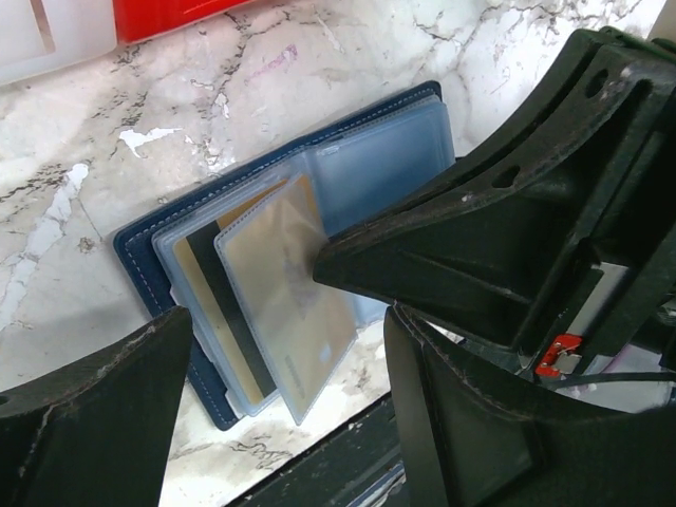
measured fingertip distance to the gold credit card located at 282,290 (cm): 2.8
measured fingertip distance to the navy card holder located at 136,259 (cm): 5.7
